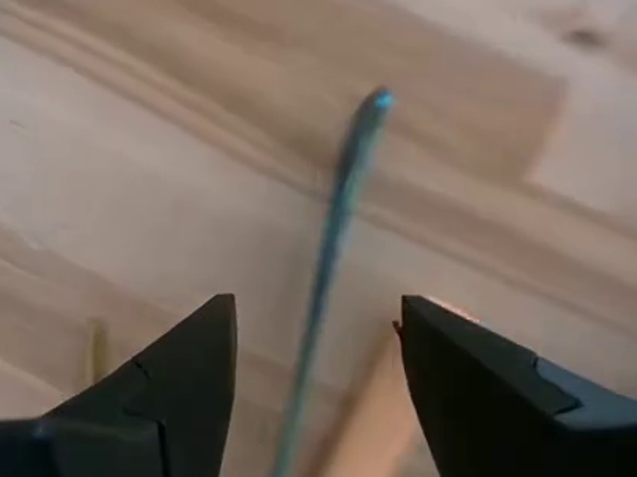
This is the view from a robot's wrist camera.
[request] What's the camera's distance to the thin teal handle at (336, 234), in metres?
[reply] 0.153 metres
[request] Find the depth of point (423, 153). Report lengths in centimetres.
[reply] 15.4 centimetres
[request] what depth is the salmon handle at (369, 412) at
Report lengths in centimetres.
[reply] 15.5 centimetres
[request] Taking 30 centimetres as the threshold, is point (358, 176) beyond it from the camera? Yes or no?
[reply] no
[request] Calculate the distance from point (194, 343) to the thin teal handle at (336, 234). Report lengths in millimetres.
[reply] 79 millimetres
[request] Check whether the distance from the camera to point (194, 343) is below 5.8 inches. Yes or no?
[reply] yes
